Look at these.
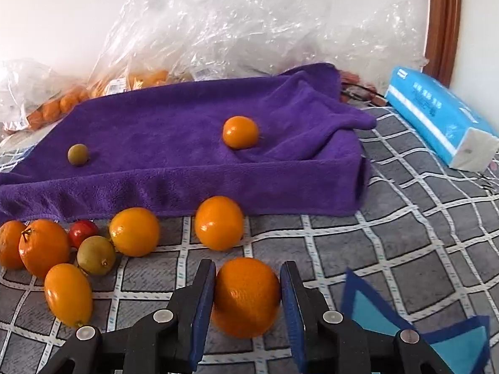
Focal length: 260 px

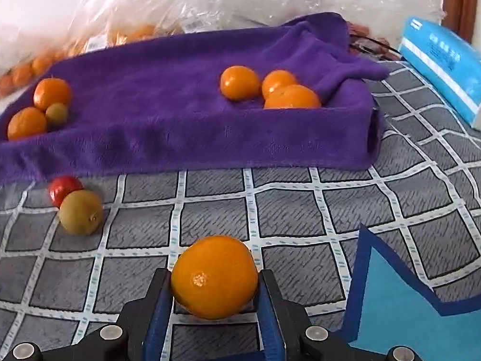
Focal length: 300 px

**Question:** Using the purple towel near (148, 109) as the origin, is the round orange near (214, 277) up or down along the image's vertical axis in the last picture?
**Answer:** down

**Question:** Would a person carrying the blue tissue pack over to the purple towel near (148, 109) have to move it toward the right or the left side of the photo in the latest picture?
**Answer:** left

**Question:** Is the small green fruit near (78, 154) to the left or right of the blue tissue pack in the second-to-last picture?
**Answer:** left

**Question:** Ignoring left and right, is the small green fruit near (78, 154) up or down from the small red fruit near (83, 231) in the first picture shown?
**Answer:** up

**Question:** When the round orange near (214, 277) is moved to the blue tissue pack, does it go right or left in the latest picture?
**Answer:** right

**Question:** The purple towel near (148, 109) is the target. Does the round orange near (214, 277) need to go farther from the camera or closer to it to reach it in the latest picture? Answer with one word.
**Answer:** farther

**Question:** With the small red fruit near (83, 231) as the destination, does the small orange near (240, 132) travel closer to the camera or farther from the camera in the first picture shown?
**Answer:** closer

